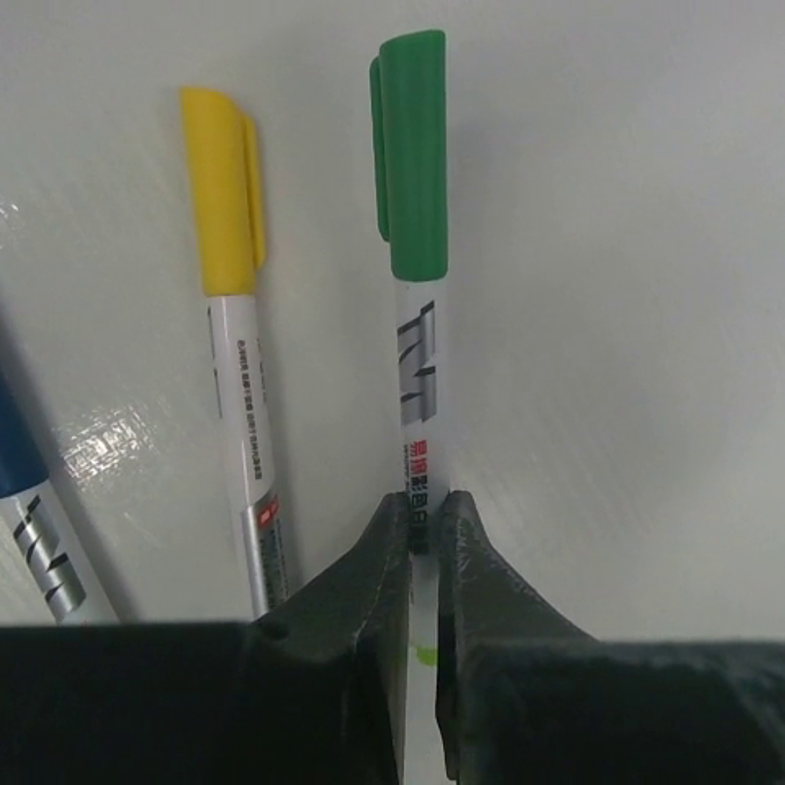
If a tool sweeps the yellow cap located at (219, 131) leftward in the camera image, does the yellow cap located at (219, 131) get closer to the green cap located at (409, 102)?
=> No
Suppose the image were accidentally flipped horizontally. Would the green cap located at (409, 102) then show up to the right or left of the yellow cap located at (219, 131)?
=> Left
